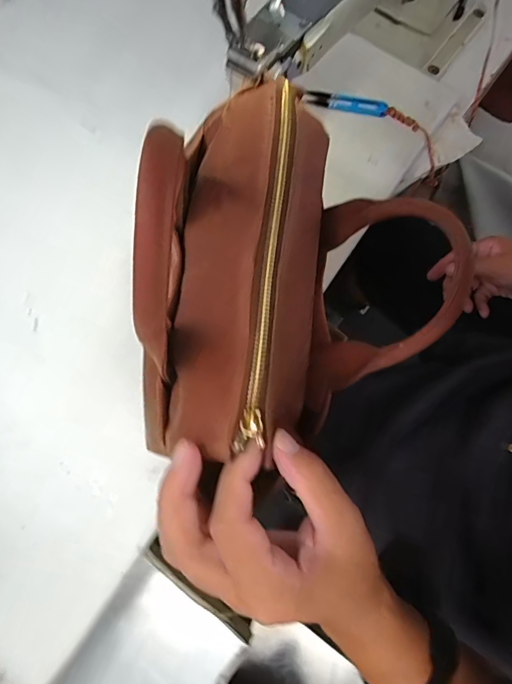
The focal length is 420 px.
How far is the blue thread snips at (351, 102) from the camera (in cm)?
48.8
